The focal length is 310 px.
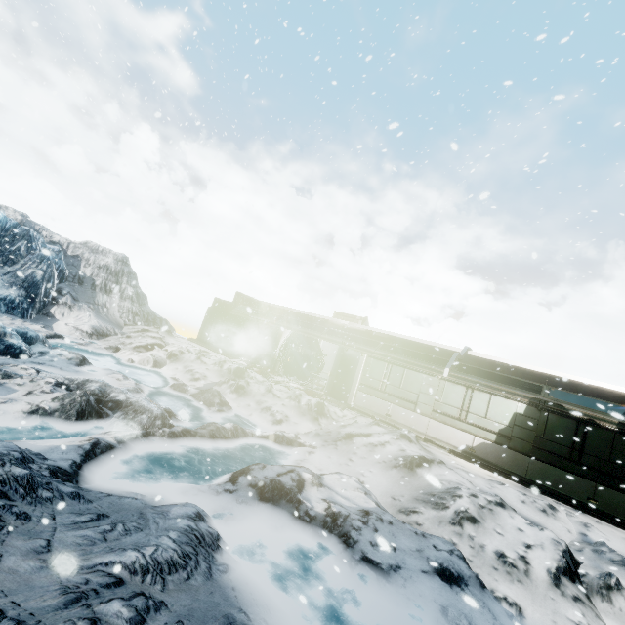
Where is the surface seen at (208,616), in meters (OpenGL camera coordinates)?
(-1.13, -3.30, -3.39)

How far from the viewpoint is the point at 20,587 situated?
8.14 feet

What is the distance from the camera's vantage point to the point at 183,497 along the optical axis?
229 inches

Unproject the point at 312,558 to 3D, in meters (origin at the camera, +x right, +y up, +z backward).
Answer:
(0.01, -4.33, -5.51)

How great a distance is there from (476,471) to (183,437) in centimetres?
1015

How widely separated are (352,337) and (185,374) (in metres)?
12.1

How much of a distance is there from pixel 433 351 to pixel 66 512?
51.9 feet

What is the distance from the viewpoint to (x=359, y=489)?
26.9 ft

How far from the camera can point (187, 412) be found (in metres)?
11.2

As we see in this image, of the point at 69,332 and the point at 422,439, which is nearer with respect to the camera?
the point at 422,439

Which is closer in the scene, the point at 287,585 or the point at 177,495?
the point at 287,585

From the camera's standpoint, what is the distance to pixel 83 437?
21.5ft

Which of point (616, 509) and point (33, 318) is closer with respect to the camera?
point (616, 509)

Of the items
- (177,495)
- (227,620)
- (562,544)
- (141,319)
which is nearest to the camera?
(227,620)

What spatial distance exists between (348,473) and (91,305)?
771 inches

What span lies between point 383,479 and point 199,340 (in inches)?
736

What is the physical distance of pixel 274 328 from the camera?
20.3m

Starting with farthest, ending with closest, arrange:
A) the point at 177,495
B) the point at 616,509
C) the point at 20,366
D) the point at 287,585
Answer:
1. the point at 616,509
2. the point at 20,366
3. the point at 177,495
4. the point at 287,585

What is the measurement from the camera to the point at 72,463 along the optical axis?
5.43 metres

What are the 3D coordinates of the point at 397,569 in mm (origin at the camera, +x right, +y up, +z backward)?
(1509, -4545, -5520)

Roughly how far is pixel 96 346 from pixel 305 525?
560 inches

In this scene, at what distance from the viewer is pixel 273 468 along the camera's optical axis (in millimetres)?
7469

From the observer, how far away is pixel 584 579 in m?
6.60
